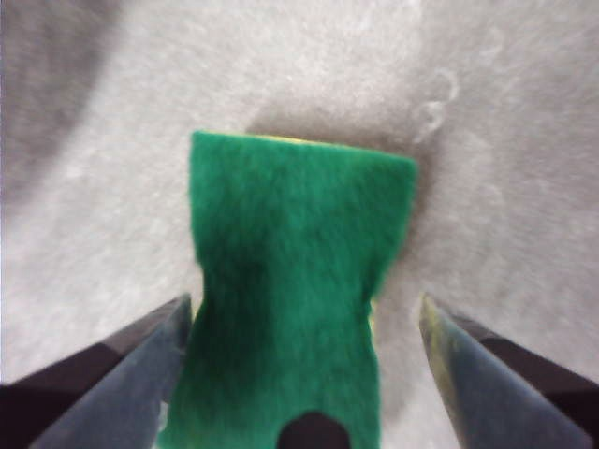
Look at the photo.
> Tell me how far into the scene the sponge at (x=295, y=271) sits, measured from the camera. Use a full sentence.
From where the picture was taken, the sponge at (x=295, y=271) is about 0.122 m away.
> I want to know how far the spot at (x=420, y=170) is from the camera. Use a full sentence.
From where the picture was taken, the spot at (x=420, y=170) is about 0.156 m away.
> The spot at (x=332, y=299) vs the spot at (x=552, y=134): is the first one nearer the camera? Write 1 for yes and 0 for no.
1
